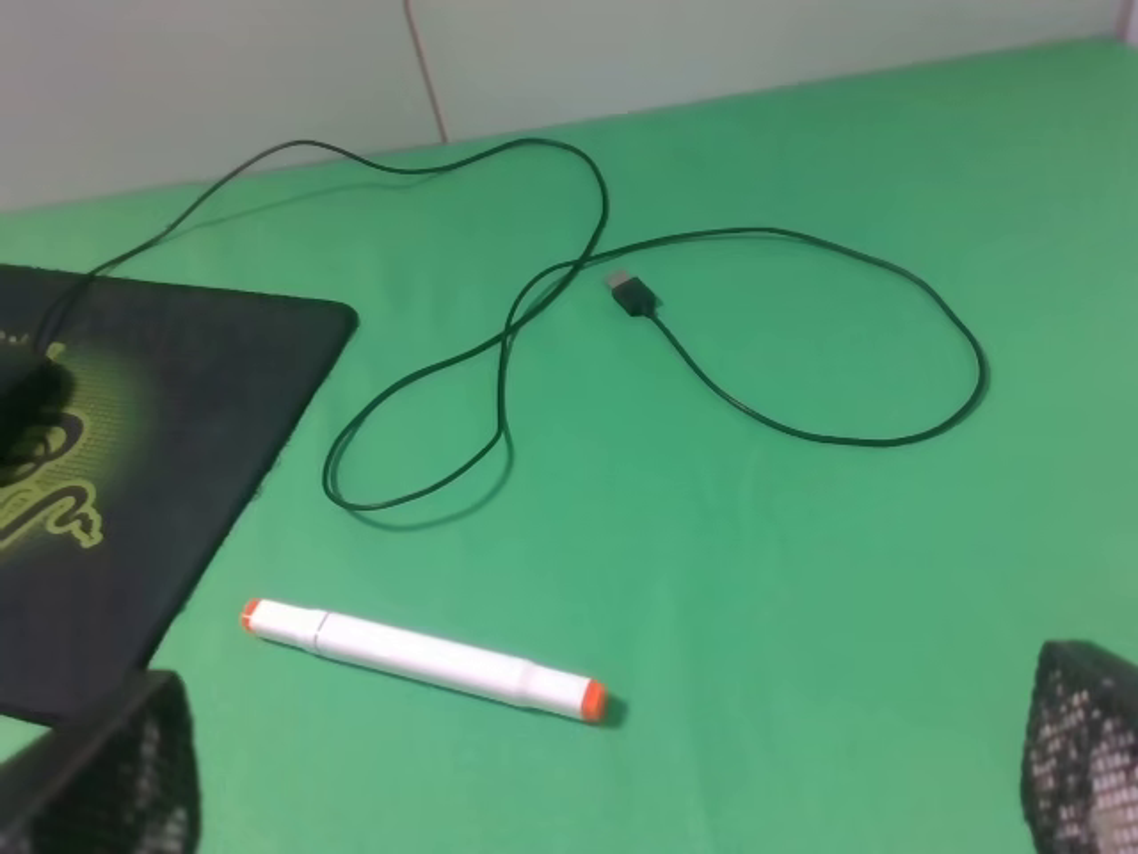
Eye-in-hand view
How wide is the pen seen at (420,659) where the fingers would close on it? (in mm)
18 mm
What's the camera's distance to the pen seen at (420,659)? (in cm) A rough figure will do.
41 cm
